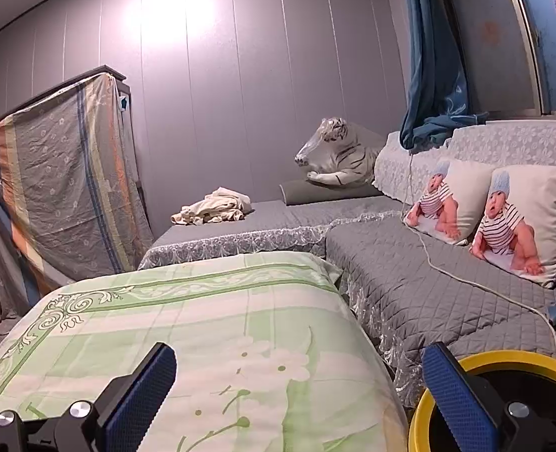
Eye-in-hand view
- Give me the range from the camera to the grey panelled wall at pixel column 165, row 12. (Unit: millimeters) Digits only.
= 2035
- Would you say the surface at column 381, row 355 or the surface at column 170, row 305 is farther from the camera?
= surface at column 381, row 355
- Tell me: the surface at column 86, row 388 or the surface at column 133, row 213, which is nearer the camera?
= surface at column 86, row 388
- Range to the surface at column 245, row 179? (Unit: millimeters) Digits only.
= 2393
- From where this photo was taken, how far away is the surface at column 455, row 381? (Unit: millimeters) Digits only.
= 76
